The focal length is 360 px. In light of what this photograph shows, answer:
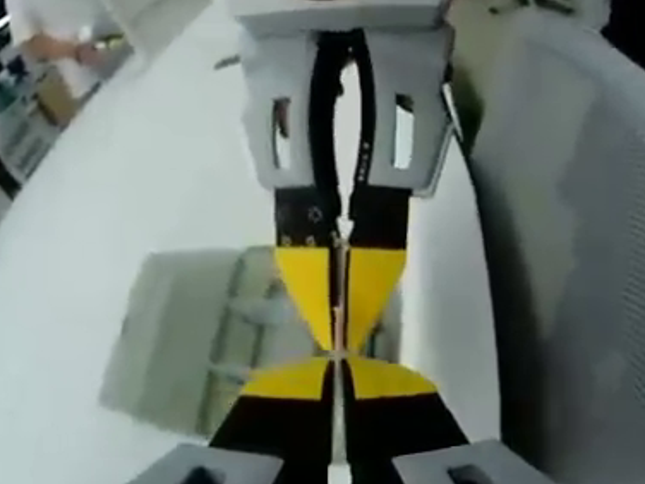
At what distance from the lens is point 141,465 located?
10.34 inches

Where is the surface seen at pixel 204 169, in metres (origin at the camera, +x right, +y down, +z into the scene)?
(-0.166, -0.100, 0.487)

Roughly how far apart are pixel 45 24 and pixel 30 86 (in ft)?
8.172

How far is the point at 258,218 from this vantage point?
391 millimetres

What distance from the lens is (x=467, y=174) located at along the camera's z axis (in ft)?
1.083

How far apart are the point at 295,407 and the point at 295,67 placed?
111 mm

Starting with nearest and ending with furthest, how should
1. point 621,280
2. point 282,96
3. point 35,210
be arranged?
point 282,96 → point 621,280 → point 35,210

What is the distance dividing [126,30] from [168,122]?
553 millimetres

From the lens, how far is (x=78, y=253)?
0.492m

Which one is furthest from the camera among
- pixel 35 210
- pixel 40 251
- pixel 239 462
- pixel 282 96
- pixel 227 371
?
pixel 35 210

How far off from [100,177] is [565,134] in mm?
736

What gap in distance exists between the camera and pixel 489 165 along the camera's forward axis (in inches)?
11.93

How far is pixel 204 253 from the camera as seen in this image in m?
0.332

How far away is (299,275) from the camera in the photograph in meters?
0.139

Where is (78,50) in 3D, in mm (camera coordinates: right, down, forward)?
(-926, -679, 996)

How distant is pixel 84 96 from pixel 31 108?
6.428ft

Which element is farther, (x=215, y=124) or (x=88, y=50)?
(x=88, y=50)

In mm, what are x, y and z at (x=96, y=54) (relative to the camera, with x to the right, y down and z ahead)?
(-891, -700, 1082)

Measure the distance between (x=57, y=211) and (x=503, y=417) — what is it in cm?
81.5

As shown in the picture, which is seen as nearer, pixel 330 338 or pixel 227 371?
pixel 330 338

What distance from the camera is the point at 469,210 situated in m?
0.307

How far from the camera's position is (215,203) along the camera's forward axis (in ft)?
1.422

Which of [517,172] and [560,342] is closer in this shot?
[560,342]
